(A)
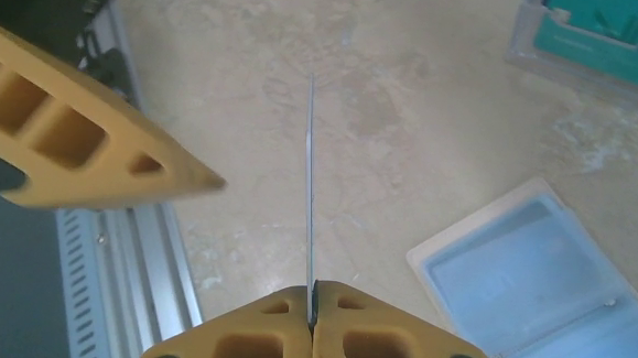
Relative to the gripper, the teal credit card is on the right.
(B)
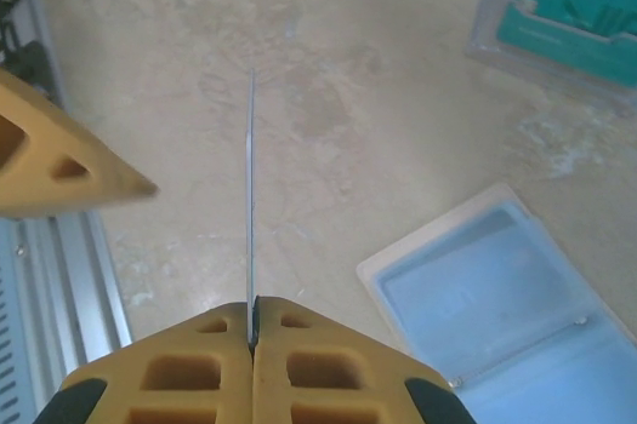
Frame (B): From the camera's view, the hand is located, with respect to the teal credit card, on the left.
